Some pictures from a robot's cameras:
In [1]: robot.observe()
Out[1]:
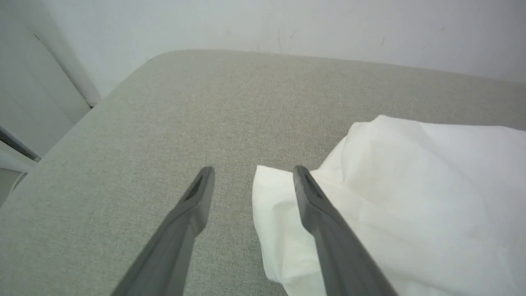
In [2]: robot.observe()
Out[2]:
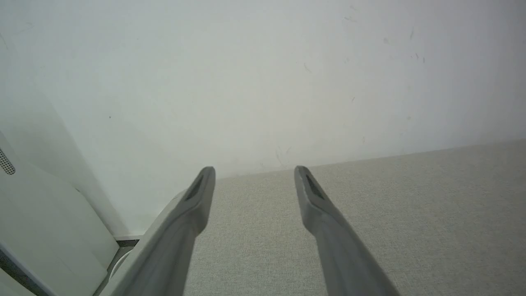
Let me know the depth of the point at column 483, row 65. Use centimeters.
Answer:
48.3 cm
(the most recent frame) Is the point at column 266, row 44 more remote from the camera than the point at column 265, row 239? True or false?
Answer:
True
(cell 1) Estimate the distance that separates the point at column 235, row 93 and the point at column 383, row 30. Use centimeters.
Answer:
45.4 cm
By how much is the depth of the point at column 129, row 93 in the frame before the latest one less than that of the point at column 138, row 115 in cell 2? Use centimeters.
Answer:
29.4 cm
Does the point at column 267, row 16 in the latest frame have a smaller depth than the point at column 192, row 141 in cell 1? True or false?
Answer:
False
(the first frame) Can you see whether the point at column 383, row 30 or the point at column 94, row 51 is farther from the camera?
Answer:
The point at column 94, row 51
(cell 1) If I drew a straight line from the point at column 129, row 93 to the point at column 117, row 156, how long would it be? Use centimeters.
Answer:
13.9 cm
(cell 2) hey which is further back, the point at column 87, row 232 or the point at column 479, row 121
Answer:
The point at column 87, row 232
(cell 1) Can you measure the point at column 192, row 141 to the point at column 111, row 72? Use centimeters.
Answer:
66.7 cm
